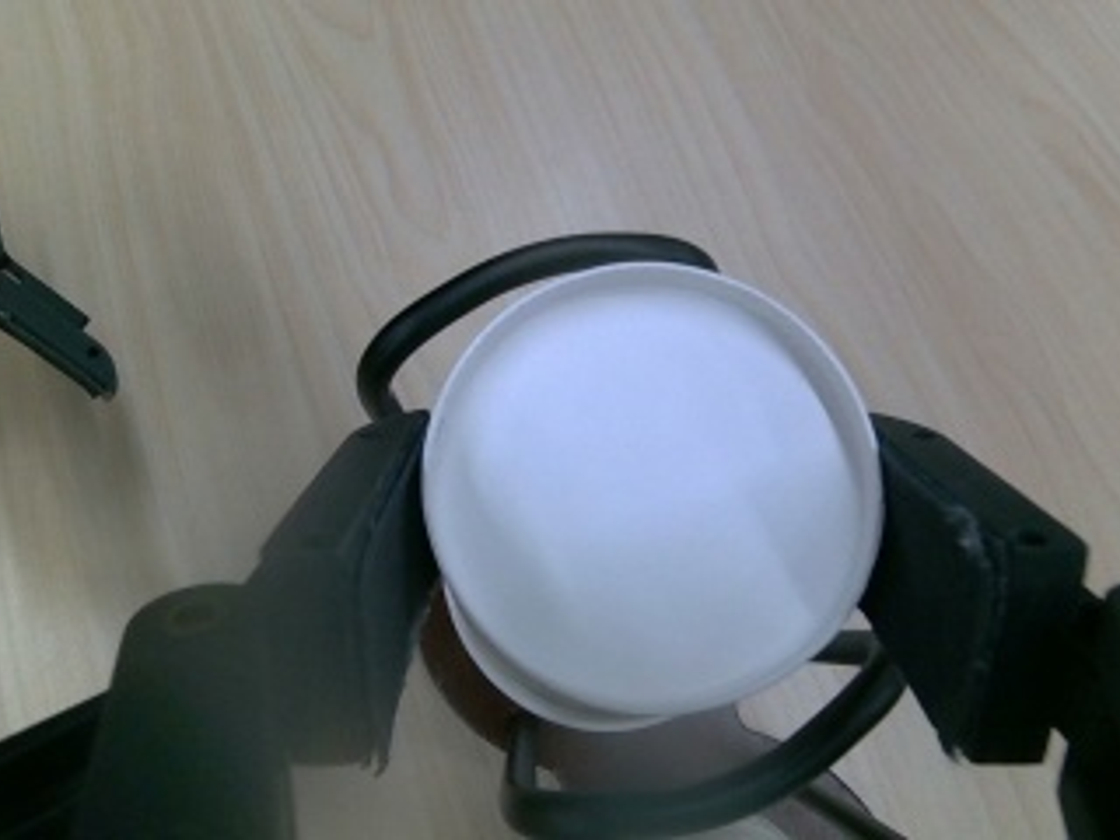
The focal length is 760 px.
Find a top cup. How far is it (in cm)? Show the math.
Pixel: (652, 491)
Edge pixels: (435, 543), (870, 434)
Span in pixels = sqrt((870 - 435)^2 + (543 - 434)^2) = 448 px
Real span ≈ 5.0 cm
Distance from the camera = focal length * real span / span in pixels = 760 * 5.0 / 448 = 8.5 cm
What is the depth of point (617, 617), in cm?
8.0
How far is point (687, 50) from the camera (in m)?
0.30
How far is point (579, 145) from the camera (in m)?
0.29
